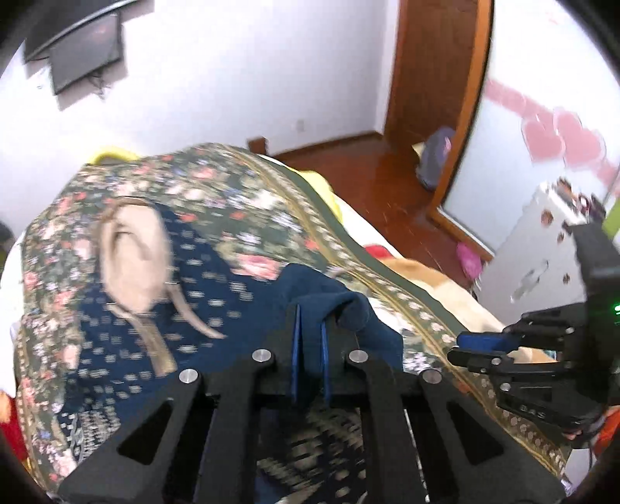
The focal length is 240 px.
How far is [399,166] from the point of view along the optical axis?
167.6 centimetres

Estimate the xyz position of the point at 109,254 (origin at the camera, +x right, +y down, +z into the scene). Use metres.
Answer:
(-0.298, 0.007, 0.261)

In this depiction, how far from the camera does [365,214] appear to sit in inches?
50.97

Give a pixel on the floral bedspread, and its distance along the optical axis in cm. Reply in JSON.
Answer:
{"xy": [233, 193], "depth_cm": 40.9}

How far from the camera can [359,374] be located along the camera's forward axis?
6.8 cm

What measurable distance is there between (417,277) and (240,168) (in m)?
0.395

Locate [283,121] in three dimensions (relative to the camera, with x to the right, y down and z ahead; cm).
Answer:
(-18.2, -87.0, 144.9)

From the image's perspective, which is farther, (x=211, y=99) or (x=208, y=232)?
(x=211, y=99)

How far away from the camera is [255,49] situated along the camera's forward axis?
969mm

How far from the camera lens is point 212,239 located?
1.061 ft

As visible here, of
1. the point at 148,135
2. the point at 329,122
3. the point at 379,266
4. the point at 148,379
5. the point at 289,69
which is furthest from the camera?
the point at 329,122

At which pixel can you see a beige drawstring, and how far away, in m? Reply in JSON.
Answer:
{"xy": [190, 314], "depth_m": 0.226}

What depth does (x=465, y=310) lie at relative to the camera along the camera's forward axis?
0.265 metres

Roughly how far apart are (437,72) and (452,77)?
0.417 ft

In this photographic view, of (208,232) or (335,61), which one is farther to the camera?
(335,61)

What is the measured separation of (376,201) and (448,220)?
0.446 m

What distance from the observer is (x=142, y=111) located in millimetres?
846

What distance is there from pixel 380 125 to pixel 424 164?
2.570 feet

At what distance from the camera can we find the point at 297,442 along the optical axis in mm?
150

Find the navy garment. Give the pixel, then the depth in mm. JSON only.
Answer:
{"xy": [216, 278], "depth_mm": 259}
